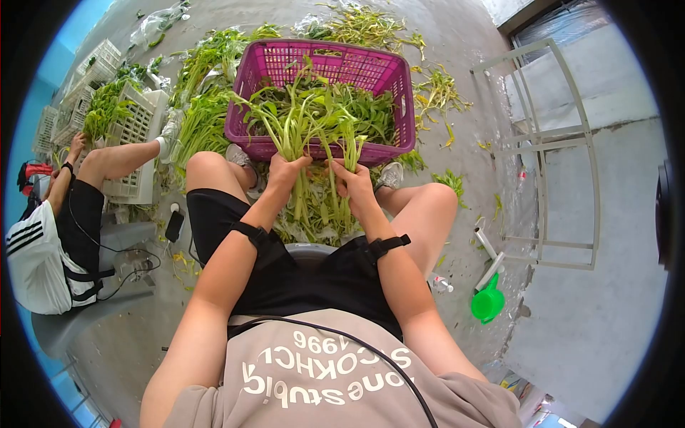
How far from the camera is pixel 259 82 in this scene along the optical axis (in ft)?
2.596

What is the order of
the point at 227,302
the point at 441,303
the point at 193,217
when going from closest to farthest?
1. the point at 227,302
2. the point at 193,217
3. the point at 441,303

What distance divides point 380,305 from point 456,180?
3.158ft

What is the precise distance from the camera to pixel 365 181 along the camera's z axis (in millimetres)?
444

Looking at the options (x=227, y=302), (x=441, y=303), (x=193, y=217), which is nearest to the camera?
(x=227, y=302)

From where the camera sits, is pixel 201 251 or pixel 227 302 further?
pixel 201 251

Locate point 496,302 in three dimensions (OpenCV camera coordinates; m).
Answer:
(0.951, 0.530, 1.003)

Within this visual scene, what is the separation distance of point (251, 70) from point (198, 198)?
598mm

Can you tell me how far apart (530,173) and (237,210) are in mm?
2031

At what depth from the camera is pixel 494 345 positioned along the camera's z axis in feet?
3.980

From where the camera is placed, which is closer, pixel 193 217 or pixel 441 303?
pixel 193 217

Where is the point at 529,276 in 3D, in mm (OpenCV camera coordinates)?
(1569, 503, 1243)

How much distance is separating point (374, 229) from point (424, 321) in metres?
0.210

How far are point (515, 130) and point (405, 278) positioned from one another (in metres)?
1.784

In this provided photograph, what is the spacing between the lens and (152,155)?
687mm

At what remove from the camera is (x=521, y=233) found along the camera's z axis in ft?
4.181

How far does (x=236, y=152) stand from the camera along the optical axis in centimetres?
86.7

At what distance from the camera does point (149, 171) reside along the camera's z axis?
30.72 inches

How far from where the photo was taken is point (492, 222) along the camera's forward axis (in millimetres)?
1181

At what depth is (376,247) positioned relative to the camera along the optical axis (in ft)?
1.422

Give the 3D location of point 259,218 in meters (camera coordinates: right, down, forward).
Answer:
(-0.150, 0.006, 0.394)

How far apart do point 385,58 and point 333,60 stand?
0.209 m
